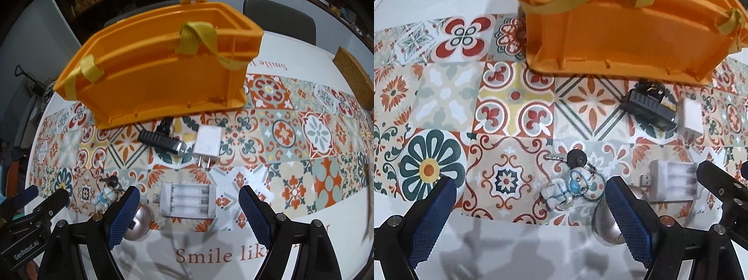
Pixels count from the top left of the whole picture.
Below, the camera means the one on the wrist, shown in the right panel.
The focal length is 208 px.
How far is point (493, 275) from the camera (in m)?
0.177
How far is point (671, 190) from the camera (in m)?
0.193
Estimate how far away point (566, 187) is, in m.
0.190
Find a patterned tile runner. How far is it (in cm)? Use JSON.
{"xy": [445, 96], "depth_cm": 25.1}
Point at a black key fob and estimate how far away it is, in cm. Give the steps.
Location: (576, 158)
Edge pixels: (566, 160), (587, 156)
Size in pixels = sqrt((587 - 566)**2 + (160 - 156)**2) = 21 px
Real size ~ 2.2 cm
Depth = focal length * real size / size in pixels = 208 * 2.2 / 21 = 21.8 cm
